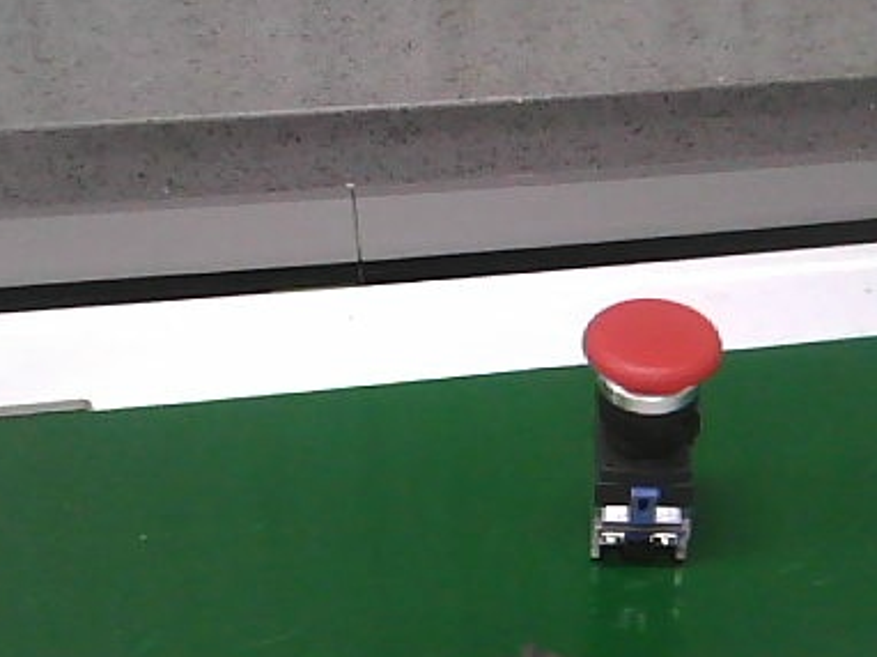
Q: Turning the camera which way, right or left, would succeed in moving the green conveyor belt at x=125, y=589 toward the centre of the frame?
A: left
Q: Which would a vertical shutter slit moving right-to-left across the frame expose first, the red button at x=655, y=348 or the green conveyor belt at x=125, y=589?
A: the red button
